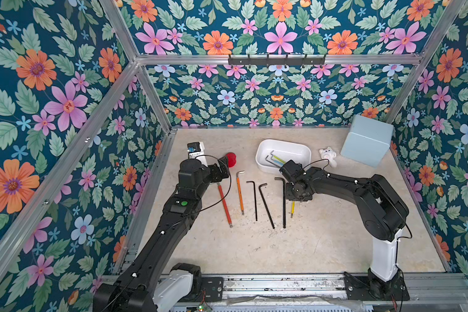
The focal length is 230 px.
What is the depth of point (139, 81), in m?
1.011
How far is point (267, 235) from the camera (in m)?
0.871
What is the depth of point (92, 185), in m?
0.757
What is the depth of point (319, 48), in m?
0.936
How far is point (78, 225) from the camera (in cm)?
68.6
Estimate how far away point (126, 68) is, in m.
0.904
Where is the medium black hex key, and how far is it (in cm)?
(265, 203), 95.1 cm
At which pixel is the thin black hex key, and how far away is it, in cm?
(247, 181), 101.6 cm
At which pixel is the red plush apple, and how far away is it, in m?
(231, 156), 1.092 m
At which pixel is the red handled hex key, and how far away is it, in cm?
(231, 225), 89.3 cm
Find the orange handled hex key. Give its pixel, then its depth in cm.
(241, 171), 104.6 cm
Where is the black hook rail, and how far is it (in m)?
(267, 61), 0.945 m
